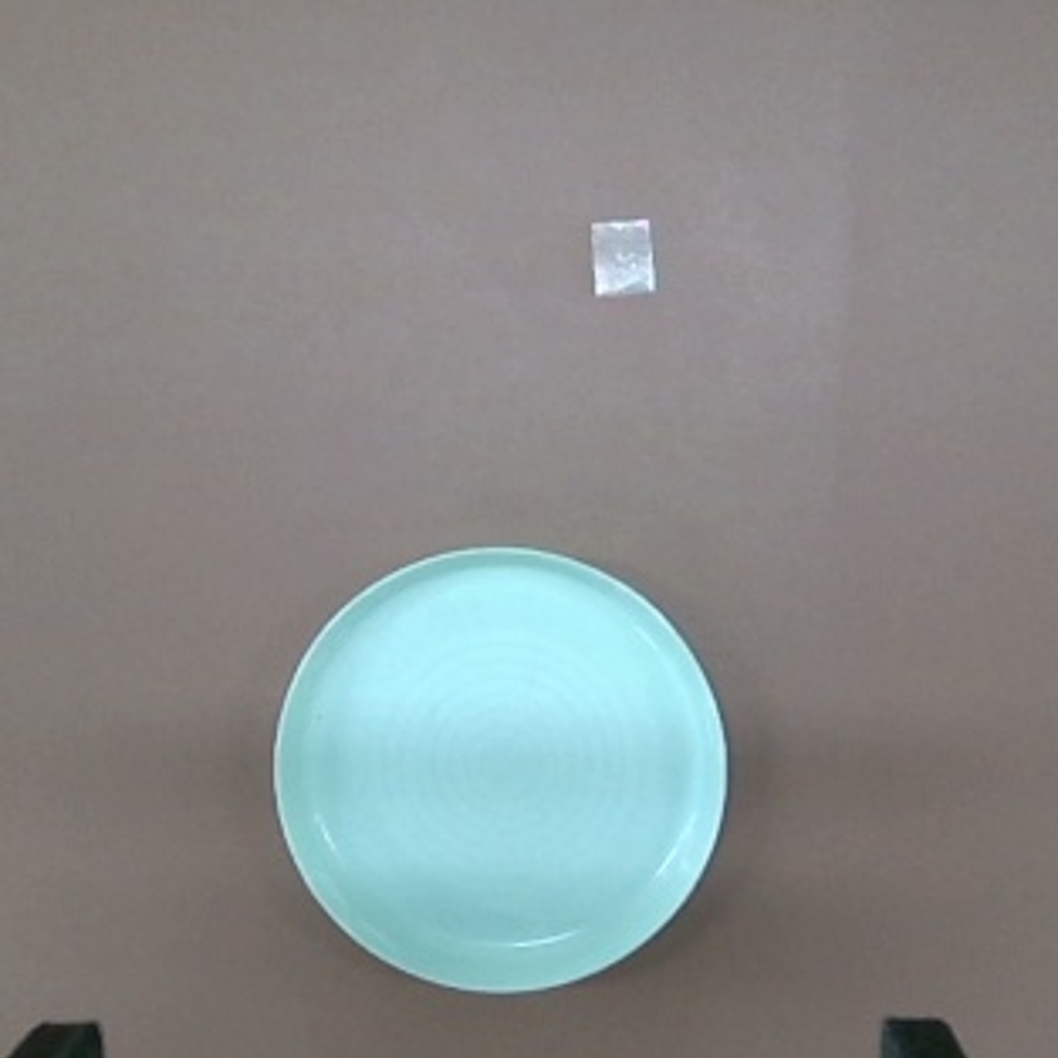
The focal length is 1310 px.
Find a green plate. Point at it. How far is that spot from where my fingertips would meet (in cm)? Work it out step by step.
Where the fingertips would meet: at (496, 1050), depth ≈ 16.4 cm
Green plate: at (505, 741), depth ≈ 55.2 cm
Ahead = object depth - fingertip depth = 55.2 - 16.4 = 38.8 cm
Right of the fingertips ≈ -2.0 cm
Down from the fingertips ≈ 1.6 cm
Distance = sqrt(ahead^2 + right^2 + down^2) = sqrt(38.8^2 + (-2.0)^2 + 1.6^2) = 38.9 cm
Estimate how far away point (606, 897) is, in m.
0.556
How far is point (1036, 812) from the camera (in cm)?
55.2
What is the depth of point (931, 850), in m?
0.555
